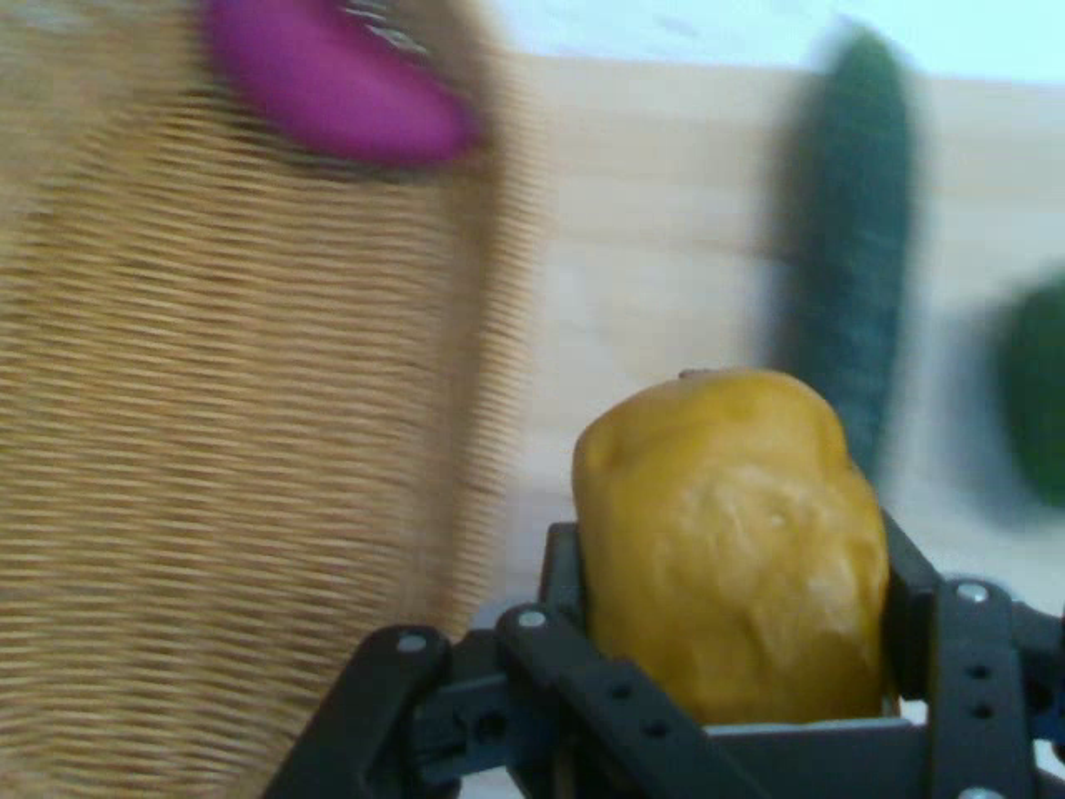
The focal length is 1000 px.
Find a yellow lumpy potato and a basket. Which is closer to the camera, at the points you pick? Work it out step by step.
Yellow lumpy potato: at (731, 540), depth: about 14.7 cm
Basket: at (215, 465), depth: about 35.6 cm
Comparison: 14.7 < 35.6
Closer to the camera: yellow lumpy potato
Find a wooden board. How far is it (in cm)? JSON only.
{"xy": [649, 252], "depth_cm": 35.1}
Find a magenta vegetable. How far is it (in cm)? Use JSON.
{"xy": [333, 84], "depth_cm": 33.7}
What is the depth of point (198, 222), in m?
0.371
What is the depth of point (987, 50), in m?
0.346
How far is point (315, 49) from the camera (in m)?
0.338
